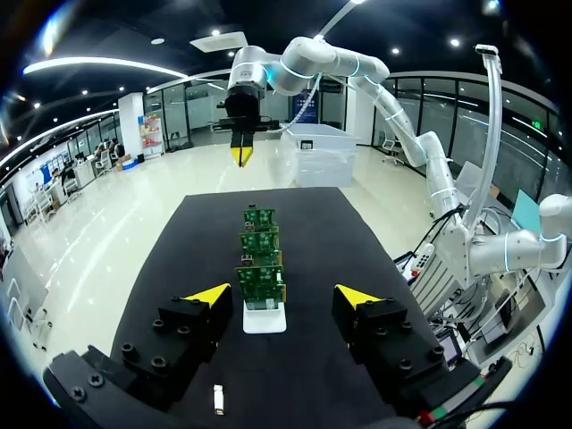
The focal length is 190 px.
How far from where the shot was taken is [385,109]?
0.565 meters

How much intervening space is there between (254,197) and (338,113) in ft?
17.245

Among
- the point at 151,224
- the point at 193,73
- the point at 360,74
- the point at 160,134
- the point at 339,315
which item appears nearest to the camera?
the point at 339,315

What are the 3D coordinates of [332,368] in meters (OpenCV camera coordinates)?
(0.075, 0.253, 0.234)

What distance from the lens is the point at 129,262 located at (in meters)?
1.338

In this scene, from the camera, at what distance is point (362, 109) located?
4358mm

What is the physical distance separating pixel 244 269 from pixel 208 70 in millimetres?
5959

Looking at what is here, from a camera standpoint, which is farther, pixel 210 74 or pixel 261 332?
pixel 210 74

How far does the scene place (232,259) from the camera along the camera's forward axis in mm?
457

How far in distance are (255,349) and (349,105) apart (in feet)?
18.846

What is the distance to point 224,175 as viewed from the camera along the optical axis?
9.878ft

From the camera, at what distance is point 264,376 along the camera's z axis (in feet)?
0.732

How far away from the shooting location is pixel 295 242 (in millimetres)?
516

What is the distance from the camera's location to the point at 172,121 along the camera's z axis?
173.15 inches

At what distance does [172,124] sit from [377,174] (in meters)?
5.783

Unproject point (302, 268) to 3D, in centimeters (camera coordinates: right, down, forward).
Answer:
(3.4, 12.1, 43.6)

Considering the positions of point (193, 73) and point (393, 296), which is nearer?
point (393, 296)

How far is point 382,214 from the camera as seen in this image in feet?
7.035

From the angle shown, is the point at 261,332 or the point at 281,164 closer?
the point at 261,332

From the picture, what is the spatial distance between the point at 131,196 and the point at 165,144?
3.036 meters

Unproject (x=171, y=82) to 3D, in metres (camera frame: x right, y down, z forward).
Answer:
(-3.538, -4.087, 3.750)

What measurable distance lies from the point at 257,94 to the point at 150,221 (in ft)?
7.740

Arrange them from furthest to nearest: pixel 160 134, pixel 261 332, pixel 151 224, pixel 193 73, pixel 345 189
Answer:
pixel 160 134
pixel 193 73
pixel 345 189
pixel 151 224
pixel 261 332
